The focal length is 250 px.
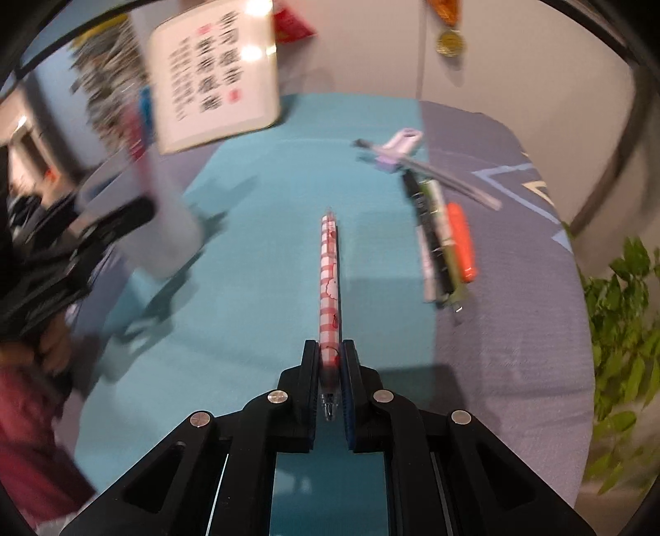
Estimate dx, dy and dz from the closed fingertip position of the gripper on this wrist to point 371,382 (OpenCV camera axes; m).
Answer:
(0.015, 0.001, -0.040)

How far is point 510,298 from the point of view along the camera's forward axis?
0.146 metres

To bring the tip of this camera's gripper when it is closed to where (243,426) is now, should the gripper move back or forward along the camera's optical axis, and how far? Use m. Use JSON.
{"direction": "back", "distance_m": 0.066}

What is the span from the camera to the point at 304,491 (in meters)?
0.099

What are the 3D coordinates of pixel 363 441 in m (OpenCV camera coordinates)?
(0.011, 0.049, 0.066)

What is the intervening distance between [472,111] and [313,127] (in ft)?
1.337

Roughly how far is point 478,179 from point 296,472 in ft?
0.923

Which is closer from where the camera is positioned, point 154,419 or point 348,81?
point 154,419

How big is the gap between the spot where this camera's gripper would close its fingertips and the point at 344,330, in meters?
0.021

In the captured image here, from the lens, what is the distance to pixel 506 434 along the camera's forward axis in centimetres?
10.0

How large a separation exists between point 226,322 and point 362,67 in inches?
22.89

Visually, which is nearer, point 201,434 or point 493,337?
point 201,434

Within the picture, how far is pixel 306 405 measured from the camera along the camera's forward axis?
0.076 m

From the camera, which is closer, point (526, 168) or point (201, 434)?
point (201, 434)

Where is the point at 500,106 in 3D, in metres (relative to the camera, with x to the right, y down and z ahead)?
(0.378, -0.384, 0.358)

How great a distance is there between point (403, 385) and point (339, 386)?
3.9 cm

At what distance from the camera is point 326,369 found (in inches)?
4.43

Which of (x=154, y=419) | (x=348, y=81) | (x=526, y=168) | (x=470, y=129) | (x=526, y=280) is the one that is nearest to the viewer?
(x=154, y=419)

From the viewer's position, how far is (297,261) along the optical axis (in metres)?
0.175

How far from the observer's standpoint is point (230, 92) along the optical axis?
0.249 metres

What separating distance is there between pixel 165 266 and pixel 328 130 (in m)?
0.236

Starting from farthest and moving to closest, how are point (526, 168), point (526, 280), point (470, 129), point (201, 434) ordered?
1. point (470, 129)
2. point (526, 168)
3. point (526, 280)
4. point (201, 434)

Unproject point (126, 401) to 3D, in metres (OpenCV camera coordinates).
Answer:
(-0.145, 0.086, 0.124)

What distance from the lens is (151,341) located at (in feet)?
0.489

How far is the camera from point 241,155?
25.9 cm

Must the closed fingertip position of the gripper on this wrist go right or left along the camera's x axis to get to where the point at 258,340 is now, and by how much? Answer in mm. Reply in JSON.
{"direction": "left", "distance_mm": 43}

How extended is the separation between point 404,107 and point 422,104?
4.0cm
